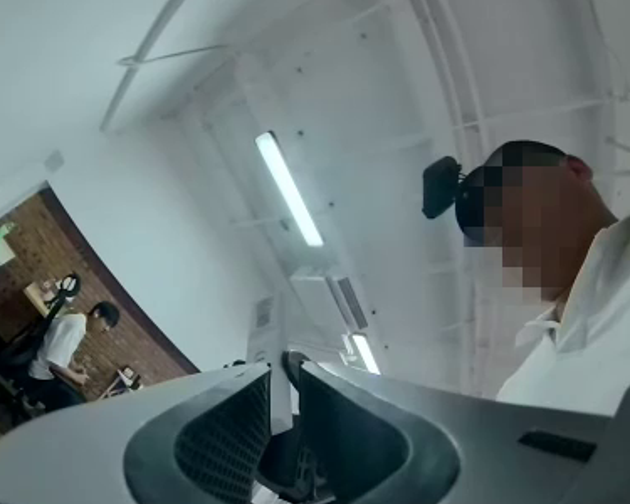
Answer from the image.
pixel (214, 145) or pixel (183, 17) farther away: pixel (214, 145)
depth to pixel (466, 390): 12.7ft
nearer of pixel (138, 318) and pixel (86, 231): pixel (86, 231)
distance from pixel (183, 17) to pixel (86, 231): 7.2ft
